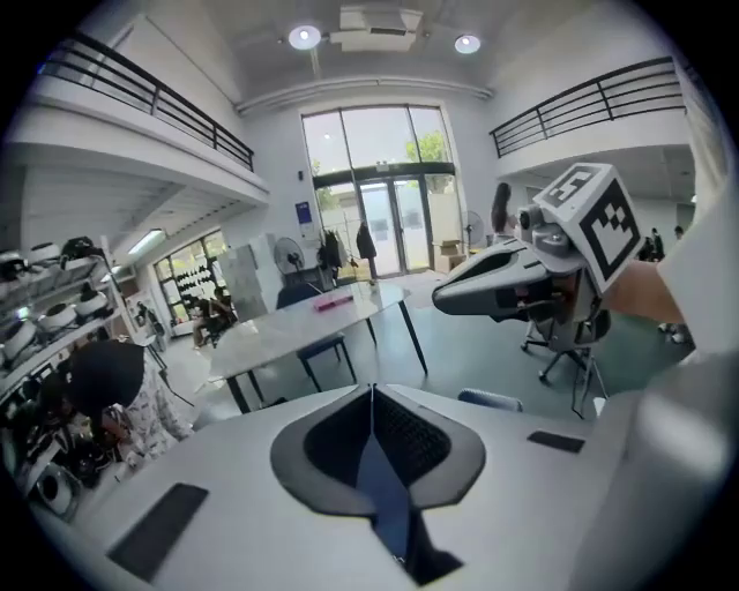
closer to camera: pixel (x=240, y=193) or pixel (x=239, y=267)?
Comparing how far pixel (x=240, y=193) and pixel (x=239, y=267) are from the camera, the nearer is pixel (x=240, y=193).

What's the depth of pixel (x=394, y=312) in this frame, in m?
The image puts pixel (x=394, y=312) at a depth of 2.6m.

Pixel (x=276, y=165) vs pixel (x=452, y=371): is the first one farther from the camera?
Yes.

